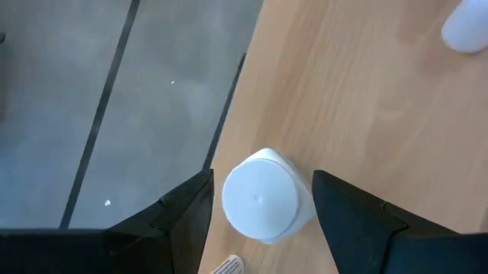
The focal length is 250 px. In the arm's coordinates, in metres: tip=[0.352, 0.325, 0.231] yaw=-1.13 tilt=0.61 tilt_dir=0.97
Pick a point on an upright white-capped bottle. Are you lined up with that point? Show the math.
Upright white-capped bottle: pixel (259, 199)
Going straight down, the gripper lands at: (274, 182)
Offset right in the picture: about -0.007 m
Offset up in the picture: about -0.009 m
Picture right, in the arm's axes = (cos(yaw), sin(yaw)) = (cos(-1.13), sin(-1.13)) = (0.427, -0.904)
Picture up, in the arm's axes = (-sin(yaw), cos(yaw)) = (0.904, 0.427)
Move = offset right * picture right + offset up * picture up = -0.007 * (0.427, -0.904) + (-0.009) * (0.904, 0.427) = (-0.011, 0.002) m
Goal = tip + move = (0.352, 0.325) + (-0.011, 0.002) = (0.341, 0.327) m
Length of the move = sqrt((-0.011)^2 + 0.002^2) = 0.011 m
Lined up (within 0.02 m)? 0.011 < 0.02, so yes
